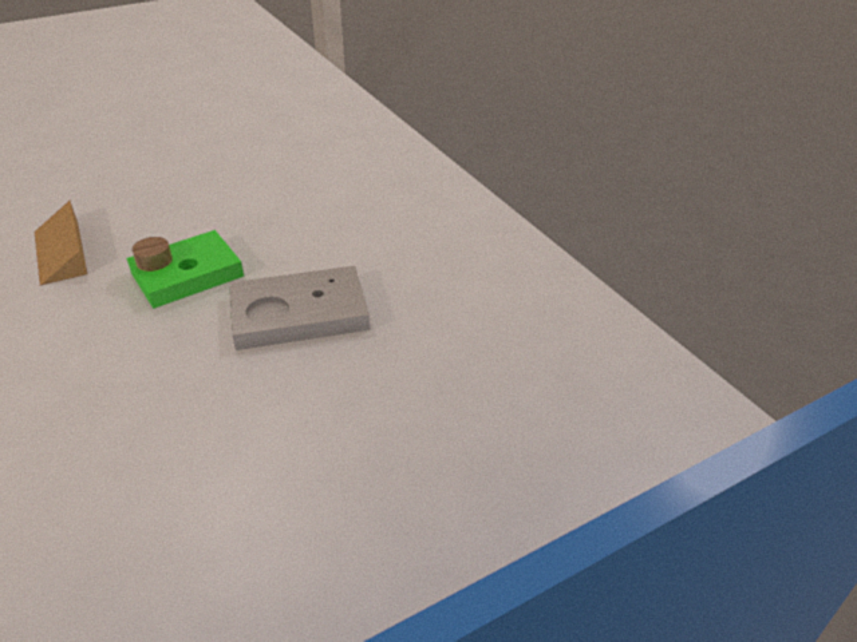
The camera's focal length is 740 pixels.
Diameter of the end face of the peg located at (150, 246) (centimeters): 4
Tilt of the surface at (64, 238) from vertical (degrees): 57
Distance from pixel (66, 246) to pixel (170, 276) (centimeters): 16
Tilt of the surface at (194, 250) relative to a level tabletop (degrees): 0
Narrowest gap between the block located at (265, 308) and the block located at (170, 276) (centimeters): 3
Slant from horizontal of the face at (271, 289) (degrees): 1
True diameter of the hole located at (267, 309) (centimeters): 5
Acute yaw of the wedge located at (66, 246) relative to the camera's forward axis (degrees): 25
